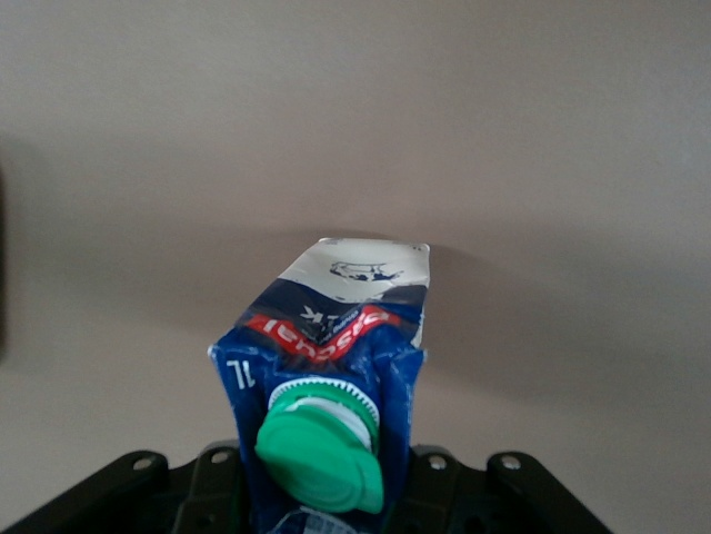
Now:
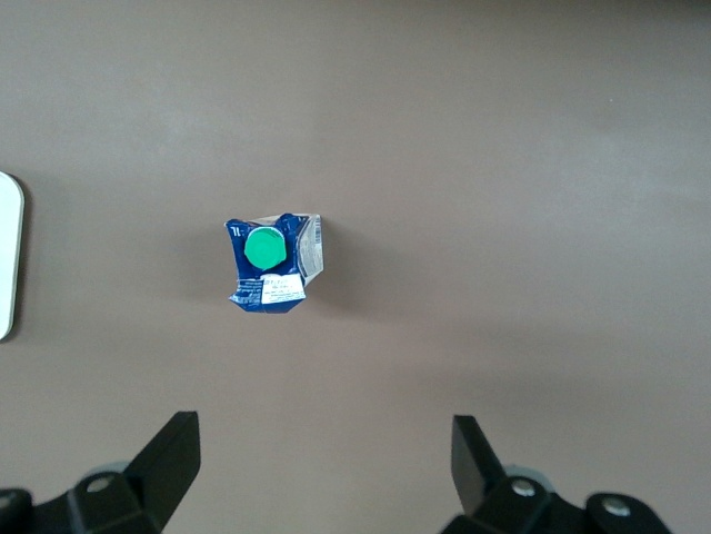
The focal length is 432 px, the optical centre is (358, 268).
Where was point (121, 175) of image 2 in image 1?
[128, 146]
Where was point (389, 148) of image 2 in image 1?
[582, 126]
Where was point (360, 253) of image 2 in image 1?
[500, 298]
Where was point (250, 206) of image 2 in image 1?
[328, 210]
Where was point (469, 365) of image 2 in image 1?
[645, 476]
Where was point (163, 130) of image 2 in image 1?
[192, 74]
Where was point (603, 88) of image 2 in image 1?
out of view
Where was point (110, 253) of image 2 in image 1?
[117, 263]
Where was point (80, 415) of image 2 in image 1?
[90, 463]
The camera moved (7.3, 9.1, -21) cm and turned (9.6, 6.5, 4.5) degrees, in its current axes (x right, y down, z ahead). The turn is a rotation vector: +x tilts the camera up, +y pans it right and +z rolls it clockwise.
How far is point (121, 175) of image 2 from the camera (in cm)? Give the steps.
Same point in image 1: (128, 146)
Lens distortion: small
With the camera's turn undone = (128, 146) rotated by (-9.6, -6.5, -4.5) degrees = (62, 236)
Parallax in y = 236 - 175 = 61 px
Pixels from centre = 236 - 268 = -32 px
Depth = (focal length * move down - pixels from centre * move ahead) / parallax = (432 * 9.1 - (-32) * (-21)) / 61 = (3931.2 - 672) / 61 = 3259.2 / 61 = 53.4 cm
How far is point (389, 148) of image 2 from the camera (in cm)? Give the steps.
Same point in image 1: (582, 126)
Lens distortion: small
With the camera's turn undone = (582, 126) rotated by (-9.6, -6.5, -4.5) degrees = (508, 194)
Parallax in x = 508 - 389 = 119 px
Pixels from centre = 508 - 358 = 150 px
Depth = (focal length * move right - pixels from centre * move ahead) / parallax = (432 * 7.3 - 150 * (-21)) / 119 = (3153.6 - (-3150)) / 119 = 6303.6 / 119 = 53.0 cm
